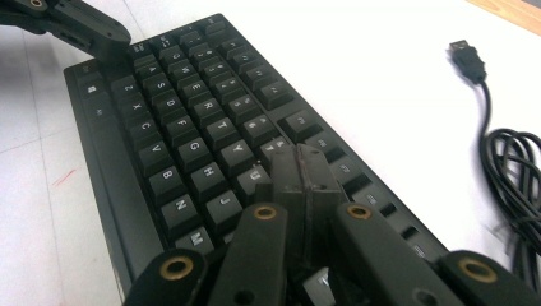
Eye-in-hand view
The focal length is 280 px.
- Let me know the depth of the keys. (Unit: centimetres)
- 14.6 centimeters
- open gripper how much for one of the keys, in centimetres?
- 1.5 centimeters
